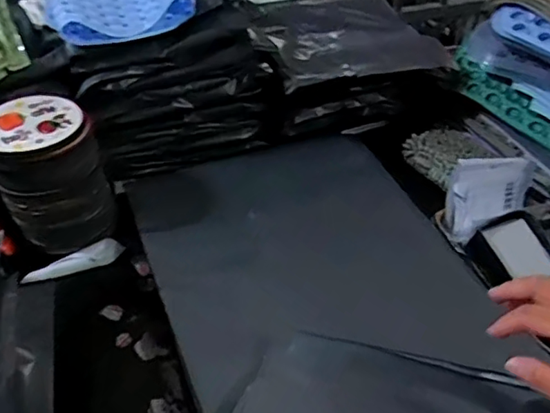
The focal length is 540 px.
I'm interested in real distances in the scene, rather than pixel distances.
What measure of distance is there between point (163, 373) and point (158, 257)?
145 mm

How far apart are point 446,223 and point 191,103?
0.449m

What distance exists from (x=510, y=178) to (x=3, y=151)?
0.729m

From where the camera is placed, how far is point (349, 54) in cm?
94.2

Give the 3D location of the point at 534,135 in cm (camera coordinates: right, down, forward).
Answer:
(45.5, -12.4, 90.2)

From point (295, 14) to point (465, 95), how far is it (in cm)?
37.2

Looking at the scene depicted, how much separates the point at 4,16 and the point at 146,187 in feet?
1.150

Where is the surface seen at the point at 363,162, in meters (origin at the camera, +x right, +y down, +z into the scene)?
(0.150, -0.075, 0.904)

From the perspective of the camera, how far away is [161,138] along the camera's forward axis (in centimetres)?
91.1

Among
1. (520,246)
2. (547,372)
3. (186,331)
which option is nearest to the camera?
(547,372)

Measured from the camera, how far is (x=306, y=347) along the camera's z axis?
629mm

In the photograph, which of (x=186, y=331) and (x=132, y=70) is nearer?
(x=186, y=331)

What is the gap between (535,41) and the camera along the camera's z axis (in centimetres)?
81.7

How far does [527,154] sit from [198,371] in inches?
26.53

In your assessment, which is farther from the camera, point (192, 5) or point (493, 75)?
point (493, 75)

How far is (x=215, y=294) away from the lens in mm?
698

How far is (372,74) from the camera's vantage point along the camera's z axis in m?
0.937

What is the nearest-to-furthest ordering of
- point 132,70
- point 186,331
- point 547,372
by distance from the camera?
1. point 547,372
2. point 186,331
3. point 132,70

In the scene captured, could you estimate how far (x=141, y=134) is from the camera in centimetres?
89.2

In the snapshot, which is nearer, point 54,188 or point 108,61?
point 54,188

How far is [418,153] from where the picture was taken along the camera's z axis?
967mm

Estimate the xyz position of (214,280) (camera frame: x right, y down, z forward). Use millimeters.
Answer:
(-77, 95, 714)

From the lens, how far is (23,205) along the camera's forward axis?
74.7 cm
